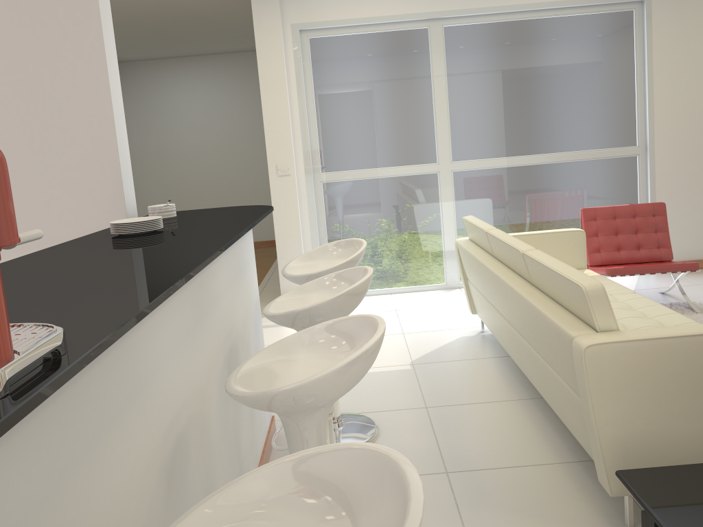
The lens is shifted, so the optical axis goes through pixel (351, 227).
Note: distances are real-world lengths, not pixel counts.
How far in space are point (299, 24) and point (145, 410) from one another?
494 cm

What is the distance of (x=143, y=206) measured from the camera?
33.1 feet

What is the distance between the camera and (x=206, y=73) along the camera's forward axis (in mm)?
9813

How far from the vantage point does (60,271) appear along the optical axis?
5.56 feet

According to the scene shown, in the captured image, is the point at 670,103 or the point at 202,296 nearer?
the point at 202,296

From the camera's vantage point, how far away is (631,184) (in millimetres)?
6048

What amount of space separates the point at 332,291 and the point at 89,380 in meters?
1.43

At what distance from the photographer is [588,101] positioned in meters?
5.94

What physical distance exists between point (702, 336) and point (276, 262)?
6826 millimetres

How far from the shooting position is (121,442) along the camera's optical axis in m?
1.27

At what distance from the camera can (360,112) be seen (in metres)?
5.94

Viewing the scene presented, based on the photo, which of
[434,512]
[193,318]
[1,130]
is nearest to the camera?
[193,318]

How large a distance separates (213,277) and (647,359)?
1.56 meters

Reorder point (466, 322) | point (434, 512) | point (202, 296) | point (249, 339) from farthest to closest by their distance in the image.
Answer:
point (466, 322) → point (249, 339) → point (434, 512) → point (202, 296)

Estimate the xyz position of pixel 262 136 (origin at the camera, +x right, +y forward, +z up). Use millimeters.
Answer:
(-1455, 9949, 1486)

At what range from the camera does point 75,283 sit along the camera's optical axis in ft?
4.90

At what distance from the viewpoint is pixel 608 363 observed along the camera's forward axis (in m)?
2.13

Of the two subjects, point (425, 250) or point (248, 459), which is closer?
point (248, 459)

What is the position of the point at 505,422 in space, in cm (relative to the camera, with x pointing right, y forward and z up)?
(81, 318, -102)

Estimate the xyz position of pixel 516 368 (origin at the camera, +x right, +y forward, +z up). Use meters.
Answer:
(1.06, 3.91, -0.90)

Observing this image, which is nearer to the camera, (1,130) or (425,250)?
(1,130)

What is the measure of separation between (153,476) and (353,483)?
0.67 m

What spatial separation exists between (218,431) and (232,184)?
27.0 ft
